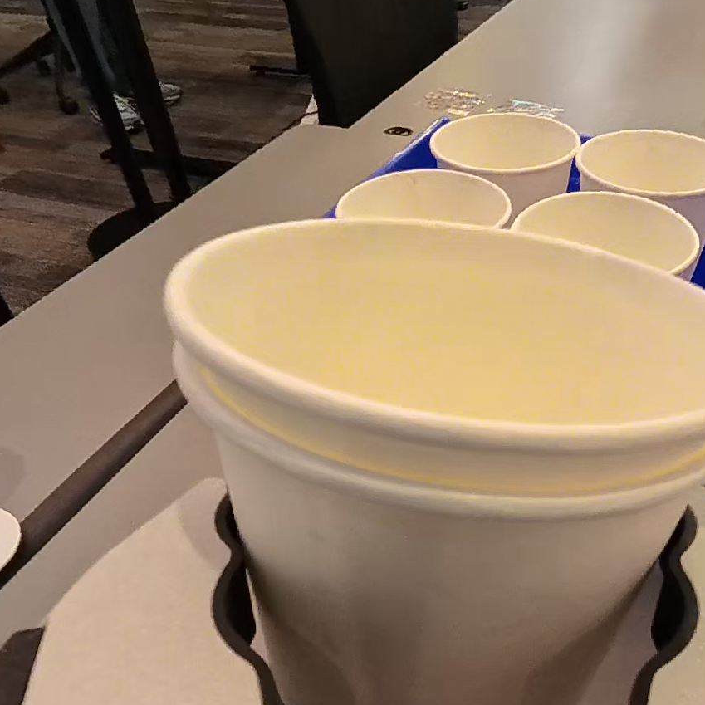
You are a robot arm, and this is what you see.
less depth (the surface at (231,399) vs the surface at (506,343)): The surface at (231,399)
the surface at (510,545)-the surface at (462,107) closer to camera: The surface at (510,545)
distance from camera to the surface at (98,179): 107.6 inches
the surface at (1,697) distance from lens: 3.0 inches
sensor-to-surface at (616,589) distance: 3.4 inches
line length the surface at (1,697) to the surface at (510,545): 2.4 inches
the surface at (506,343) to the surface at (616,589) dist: 2.7 inches
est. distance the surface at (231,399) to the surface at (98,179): 111.3 inches
